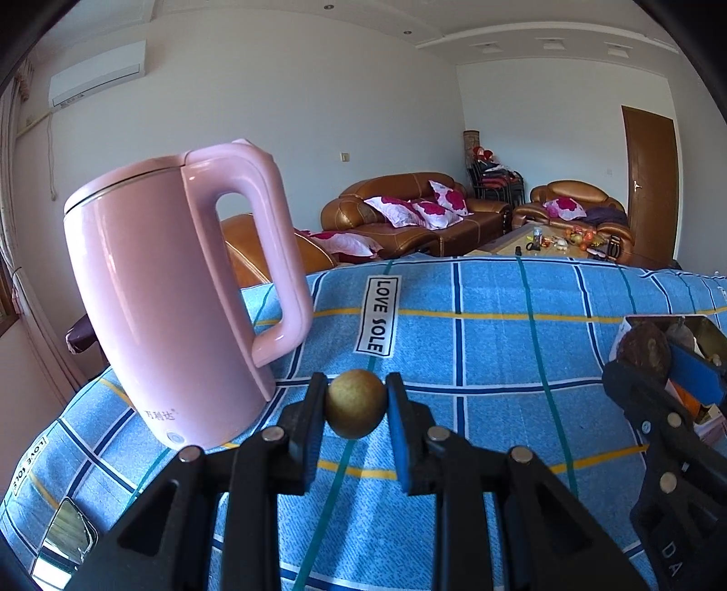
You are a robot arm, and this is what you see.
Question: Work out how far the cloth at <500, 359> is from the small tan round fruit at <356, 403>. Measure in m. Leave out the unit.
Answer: 0.18

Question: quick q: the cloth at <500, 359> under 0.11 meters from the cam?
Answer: no

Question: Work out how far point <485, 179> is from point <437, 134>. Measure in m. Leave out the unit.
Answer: 0.90

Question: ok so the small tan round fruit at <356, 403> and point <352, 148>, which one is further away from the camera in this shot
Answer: point <352, 148>

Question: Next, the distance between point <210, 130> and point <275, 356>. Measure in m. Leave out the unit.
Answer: 2.19

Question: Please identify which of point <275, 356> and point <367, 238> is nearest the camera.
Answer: point <275, 356>

